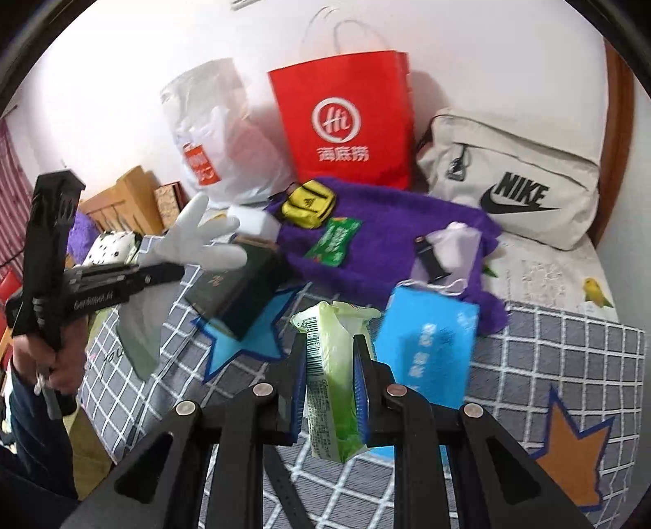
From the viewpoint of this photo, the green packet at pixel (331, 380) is 101 mm away.
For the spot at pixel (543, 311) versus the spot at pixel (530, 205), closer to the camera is the spot at pixel (543, 311).
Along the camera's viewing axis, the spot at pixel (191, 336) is 305 mm out.
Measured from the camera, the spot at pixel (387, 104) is 330 mm away.
